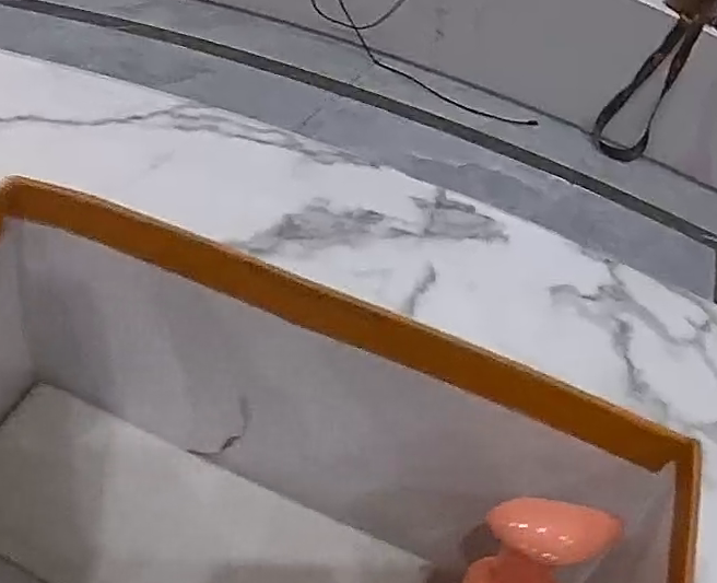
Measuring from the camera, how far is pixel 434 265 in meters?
0.431

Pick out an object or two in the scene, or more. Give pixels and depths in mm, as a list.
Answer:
- orange-rimmed box (348, 317): 211 mm

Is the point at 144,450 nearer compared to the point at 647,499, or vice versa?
the point at 647,499

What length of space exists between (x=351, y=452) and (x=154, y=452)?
0.238 feet

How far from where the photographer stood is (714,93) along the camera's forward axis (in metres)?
1.417

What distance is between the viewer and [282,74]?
1.503 meters

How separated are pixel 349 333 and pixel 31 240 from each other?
0.101m

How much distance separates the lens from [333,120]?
1397 millimetres

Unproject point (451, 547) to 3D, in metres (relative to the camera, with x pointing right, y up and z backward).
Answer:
(0.028, -0.078, -0.244)

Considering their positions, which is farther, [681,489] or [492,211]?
[492,211]

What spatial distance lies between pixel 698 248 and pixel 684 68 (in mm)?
358

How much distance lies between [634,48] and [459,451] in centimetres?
139.6

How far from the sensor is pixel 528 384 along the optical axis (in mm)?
203

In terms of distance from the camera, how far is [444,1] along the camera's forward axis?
152.4cm

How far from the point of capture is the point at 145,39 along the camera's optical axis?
5.069 feet

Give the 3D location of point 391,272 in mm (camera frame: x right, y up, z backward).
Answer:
(17, 9, -417)

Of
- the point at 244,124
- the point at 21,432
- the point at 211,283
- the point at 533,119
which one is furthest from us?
the point at 533,119

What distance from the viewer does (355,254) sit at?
0.423 m
